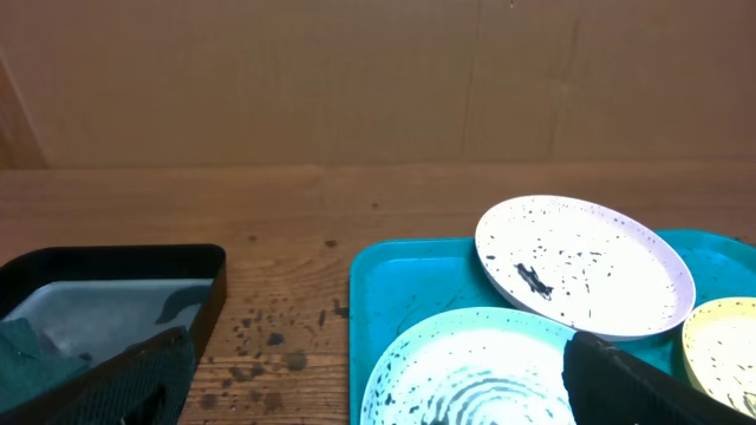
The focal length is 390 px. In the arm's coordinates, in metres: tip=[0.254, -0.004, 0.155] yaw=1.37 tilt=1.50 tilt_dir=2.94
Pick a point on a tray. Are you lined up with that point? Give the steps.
Tray: pixel (416, 276)
Where the gripper would land, going straight down: below the picture
Error right in the picture: about 0.038 m
Error up in the picture: about 0.224 m
Picture right, in the arm's axes = (cos(yaw), sin(yaw)) = (cos(1.37), sin(1.37)) = (0.199, 0.980)
Picture up, in the arm's axes = (-sin(yaw), cos(yaw)) = (-0.980, 0.199)
Move = error right * picture right + error up * picture up = 0.038 * (0.199, 0.980) + 0.224 * (-0.980, 0.199) = (-0.212, 0.082) m
New position = tip + move = (0.254, -0.004) + (-0.212, 0.082) = (0.042, 0.078) m
Distance to move = sqrt((-0.212)^2 + 0.082^2) = 0.227 m
Lined up (within 0.02 m)? 0.227 >= 0.02, so no
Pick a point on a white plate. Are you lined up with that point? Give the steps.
White plate: pixel (616, 275)
Where the gripper would land, going straight down: below the picture
Error right in the picture: about 0.223 m
Error up in the picture: about 0.214 m
Picture right, in the arm's axes = (cos(yaw), sin(yaw)) = (cos(1.37), sin(1.37)) = (0.199, 0.980)
Picture up, in the arm's axes = (-sin(yaw), cos(yaw)) = (-0.980, 0.199)
Move = error right * picture right + error up * picture up = 0.223 * (0.199, 0.980) + 0.214 * (-0.980, 0.199) = (-0.165, 0.261) m
New position = tip + move = (0.254, -0.004) + (-0.165, 0.261) = (0.089, 0.257) m
Distance to move = sqrt((-0.165)^2 + 0.261^2) = 0.309 m
Lined up (within 0.02 m)? 0.309 >= 0.02, so no
